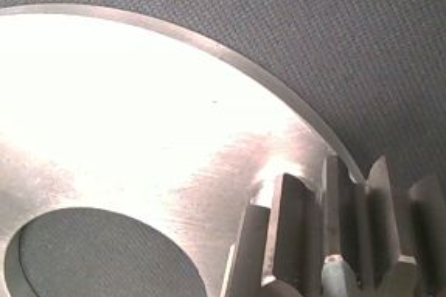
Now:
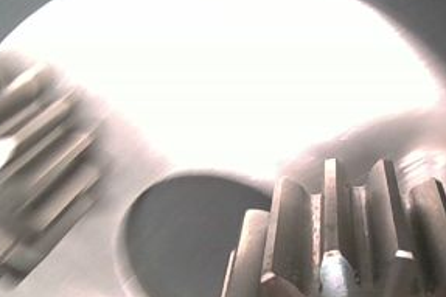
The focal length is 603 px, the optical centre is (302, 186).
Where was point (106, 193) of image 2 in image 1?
out of view
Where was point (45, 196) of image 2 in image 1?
out of view
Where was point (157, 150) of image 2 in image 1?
[21, 187]
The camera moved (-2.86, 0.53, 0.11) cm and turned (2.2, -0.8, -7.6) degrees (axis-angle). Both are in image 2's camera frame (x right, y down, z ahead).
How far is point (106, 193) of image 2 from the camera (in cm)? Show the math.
Match in image 1: out of view, so can't triangulate
Depth by eye ≈ 14.1 cm
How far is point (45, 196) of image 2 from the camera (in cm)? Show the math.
Match in image 1: out of view, so can't triangulate
Depth by eye ≈ 12.0 cm
